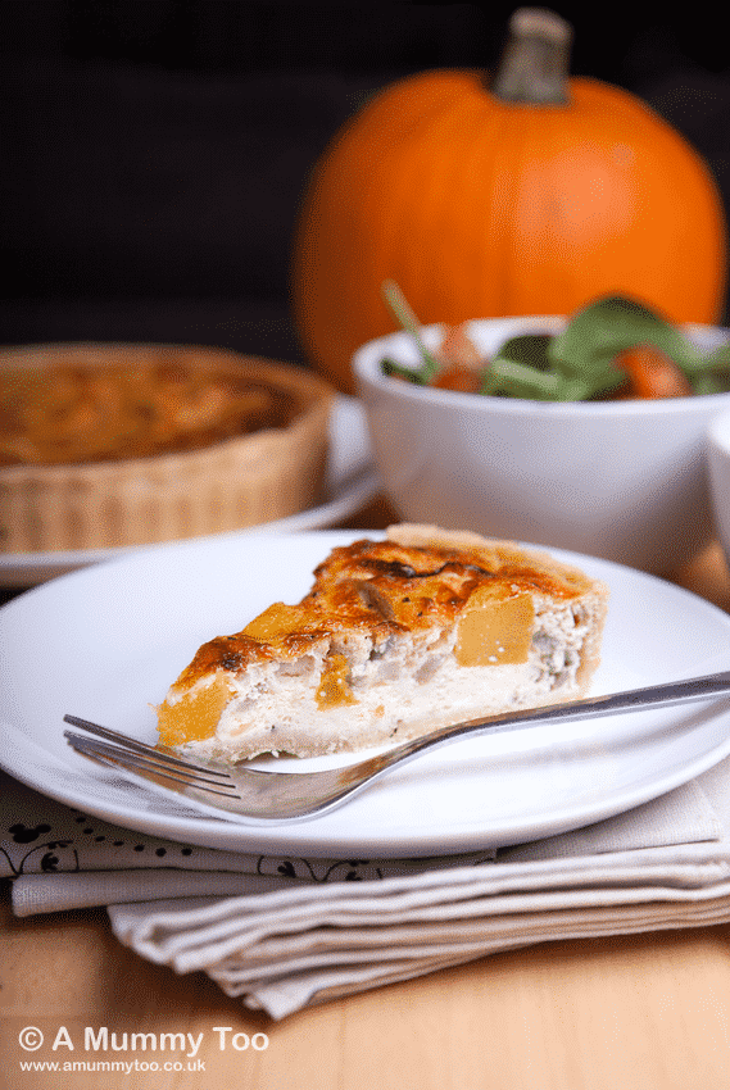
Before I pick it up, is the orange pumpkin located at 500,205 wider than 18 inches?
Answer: no
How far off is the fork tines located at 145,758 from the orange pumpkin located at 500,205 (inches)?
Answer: 16.4
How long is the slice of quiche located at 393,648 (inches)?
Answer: 4.9
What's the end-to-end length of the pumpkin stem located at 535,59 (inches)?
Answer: 1.8
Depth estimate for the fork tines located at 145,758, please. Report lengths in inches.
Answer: 14.3
